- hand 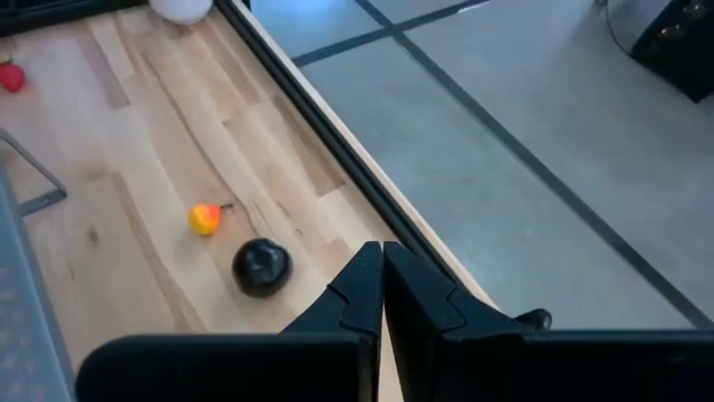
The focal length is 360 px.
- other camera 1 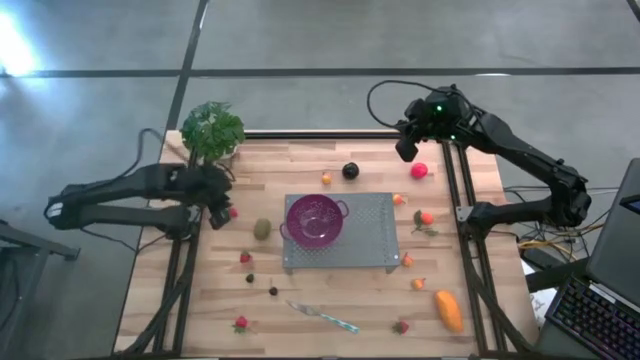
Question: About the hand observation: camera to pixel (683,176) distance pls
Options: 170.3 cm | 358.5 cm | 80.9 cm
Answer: 170.3 cm

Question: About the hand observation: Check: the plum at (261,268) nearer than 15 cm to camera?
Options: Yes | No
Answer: No

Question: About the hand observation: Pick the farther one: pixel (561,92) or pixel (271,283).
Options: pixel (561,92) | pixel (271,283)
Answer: pixel (561,92)

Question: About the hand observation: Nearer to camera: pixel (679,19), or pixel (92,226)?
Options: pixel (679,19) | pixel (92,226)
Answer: pixel (92,226)

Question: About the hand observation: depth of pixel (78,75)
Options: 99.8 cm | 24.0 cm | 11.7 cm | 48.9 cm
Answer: 48.9 cm

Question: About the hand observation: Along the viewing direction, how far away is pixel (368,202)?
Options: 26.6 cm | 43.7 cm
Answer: 43.7 cm

